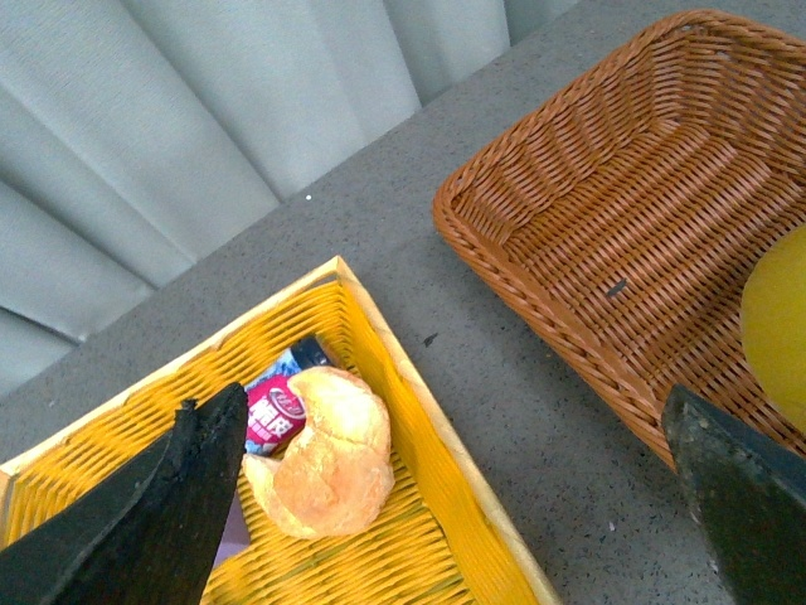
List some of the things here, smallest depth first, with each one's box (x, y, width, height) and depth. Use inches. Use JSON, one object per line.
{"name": "croissant", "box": [243, 367, 151, 172], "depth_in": 10.3}
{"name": "yellow basket", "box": [0, 257, 559, 348], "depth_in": 11.0}
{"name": "brown wicker basket", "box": [433, 11, 373, 453], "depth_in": 13.2}
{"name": "white curtain", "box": [0, 0, 576, 395], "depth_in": 13.9}

